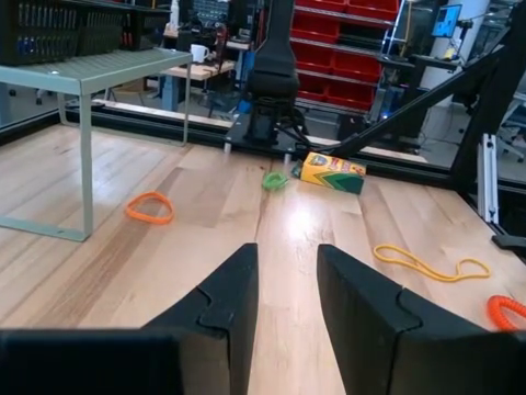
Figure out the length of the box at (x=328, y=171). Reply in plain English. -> Roughly 9.5cm at its longest.
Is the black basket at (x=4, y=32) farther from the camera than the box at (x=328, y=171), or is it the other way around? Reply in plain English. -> The farther one is the box.
